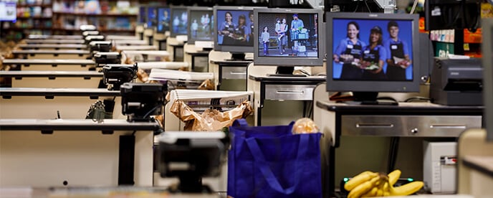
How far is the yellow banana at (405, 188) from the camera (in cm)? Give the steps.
Edge pixels: (391, 193), (424, 184)
Actual size ~ 18.6 cm
Size in pixels = sqrt((424 - 391)**2 + (193 - 184)**2) = 34 px
Focal length ~ 810 px
Depth = focal length * actual size / size in pixels = 810 * 18.6 / 34 = 443.1 cm
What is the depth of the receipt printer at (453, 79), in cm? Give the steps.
Edge pixels: (430, 81), (482, 81)
Actual size ~ 29.1 cm
Size in pixels = 482 - 430 = 52 px
Depth = focal length * actual size / size in pixels = 810 * 29.1 / 52 = 453.3 cm
